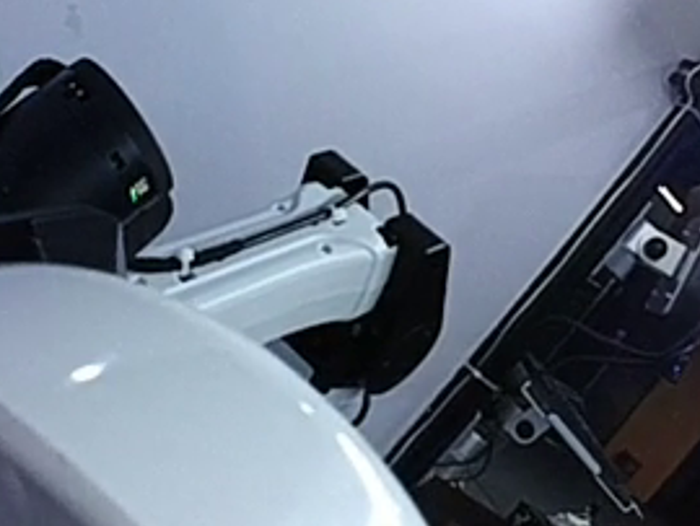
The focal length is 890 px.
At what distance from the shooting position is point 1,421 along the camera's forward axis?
65 millimetres

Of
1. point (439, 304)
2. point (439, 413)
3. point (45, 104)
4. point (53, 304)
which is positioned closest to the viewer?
point (53, 304)

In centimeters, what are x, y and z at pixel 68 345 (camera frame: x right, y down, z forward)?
(-2.5, 0.7, 7.7)

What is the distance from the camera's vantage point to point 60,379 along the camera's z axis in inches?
2.82

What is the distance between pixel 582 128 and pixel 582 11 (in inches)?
4.30

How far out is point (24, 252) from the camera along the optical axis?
0.610 feet

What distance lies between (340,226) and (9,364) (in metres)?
0.38

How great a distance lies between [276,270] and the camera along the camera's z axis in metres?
0.41

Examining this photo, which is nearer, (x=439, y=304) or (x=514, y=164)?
(x=439, y=304)

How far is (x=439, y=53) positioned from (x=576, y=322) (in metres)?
0.31

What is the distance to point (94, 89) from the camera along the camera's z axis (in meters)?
0.27

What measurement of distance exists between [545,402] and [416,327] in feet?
1.46

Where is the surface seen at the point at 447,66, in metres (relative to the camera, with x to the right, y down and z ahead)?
(0.082, -0.168, 0.743)

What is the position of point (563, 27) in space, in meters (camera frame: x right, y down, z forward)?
(0.189, -0.209, 0.755)

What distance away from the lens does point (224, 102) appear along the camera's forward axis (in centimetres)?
70.8

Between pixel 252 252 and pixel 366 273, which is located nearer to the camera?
pixel 252 252

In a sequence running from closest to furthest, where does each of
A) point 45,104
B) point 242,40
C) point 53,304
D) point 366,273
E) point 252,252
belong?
1. point 53,304
2. point 45,104
3. point 252,252
4. point 366,273
5. point 242,40

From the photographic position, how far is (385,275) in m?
0.46

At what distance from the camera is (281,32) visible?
699mm

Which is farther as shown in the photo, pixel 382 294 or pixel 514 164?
pixel 514 164

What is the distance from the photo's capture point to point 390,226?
1.487 feet

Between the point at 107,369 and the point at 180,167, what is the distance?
66.0 cm

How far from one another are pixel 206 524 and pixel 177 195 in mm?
680
